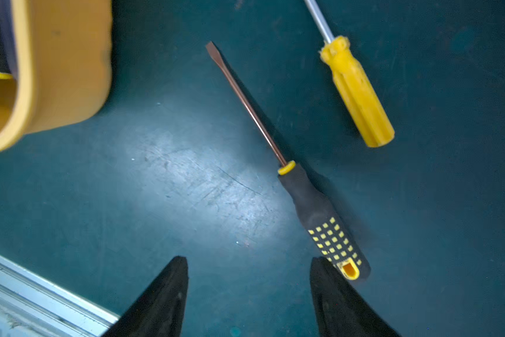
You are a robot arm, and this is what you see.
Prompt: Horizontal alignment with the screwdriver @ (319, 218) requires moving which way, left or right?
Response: Right

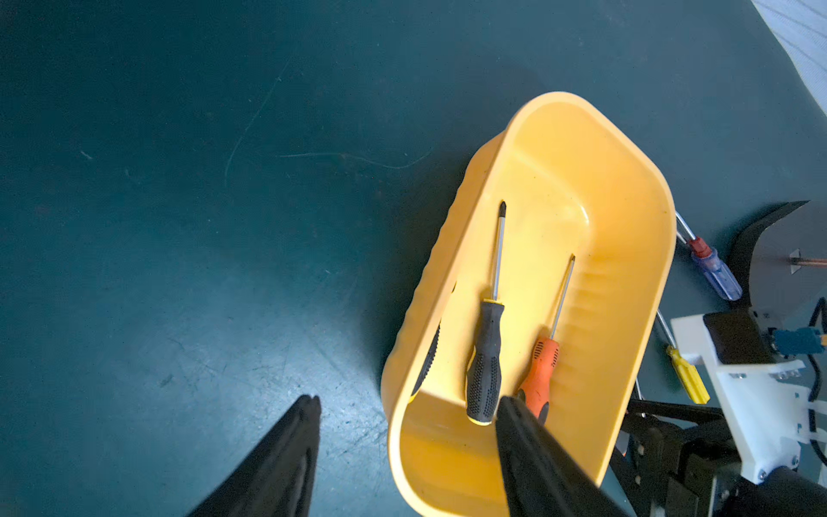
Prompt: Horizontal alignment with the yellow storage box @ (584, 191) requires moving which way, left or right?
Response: Right

